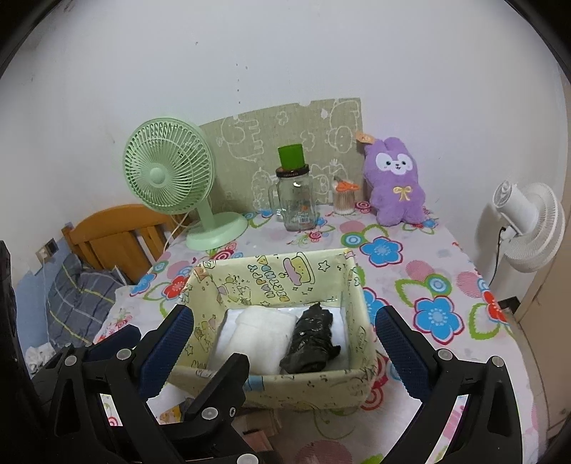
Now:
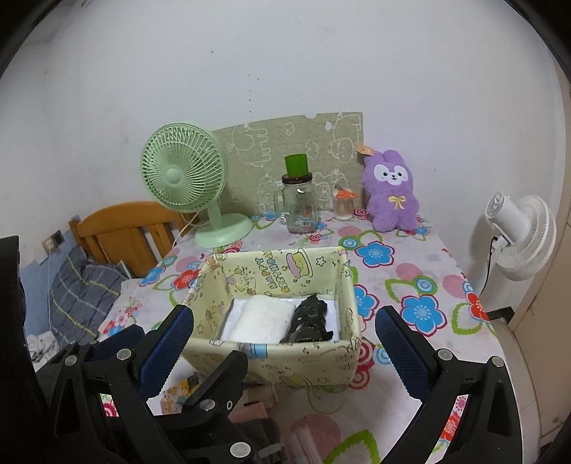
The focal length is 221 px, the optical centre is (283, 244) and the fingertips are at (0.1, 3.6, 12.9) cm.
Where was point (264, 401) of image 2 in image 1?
[266, 429]
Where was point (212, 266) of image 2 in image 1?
[199, 276]
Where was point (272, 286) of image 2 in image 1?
[269, 295]
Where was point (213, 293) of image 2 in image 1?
[202, 307]
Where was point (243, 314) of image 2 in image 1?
[238, 328]
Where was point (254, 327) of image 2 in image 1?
[251, 344]
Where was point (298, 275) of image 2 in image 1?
[298, 282]
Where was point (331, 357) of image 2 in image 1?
[341, 388]
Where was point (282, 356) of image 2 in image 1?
[283, 390]
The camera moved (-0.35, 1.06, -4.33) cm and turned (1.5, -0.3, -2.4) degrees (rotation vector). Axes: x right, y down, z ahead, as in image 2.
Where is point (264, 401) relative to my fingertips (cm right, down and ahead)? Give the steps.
Match in image 1: (266, 429)
Lens distortion: too large to triangulate
Depth ≈ 20.0 cm
Right of the camera ≈ -2.1 cm
Down from the camera ≈ 17.6 cm
From the fingertips = (right, down, depth) − fingertips = (-2.1, 17.6, 20.0) − (0.1, 3.6, 12.9) = (-2.2, 14.0, 7.1) cm
If I closed now, would that point be between the fingertips? no
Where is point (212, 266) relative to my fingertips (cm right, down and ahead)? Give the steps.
Match in image 1: (199, 276)
Lens distortion: too large to triangulate
Depth ≈ 30.4 cm
Right of the camera ≈ -10.3 cm
Down from the camera ≈ 3.1 cm
From the fingertips = (right, down, depth) − fingertips = (-10.3, 3.1, 30.4) − (0.1, 3.6, 12.9) = (-10.4, -0.5, 17.5) cm
If I closed now, would that point be between the fingertips? no
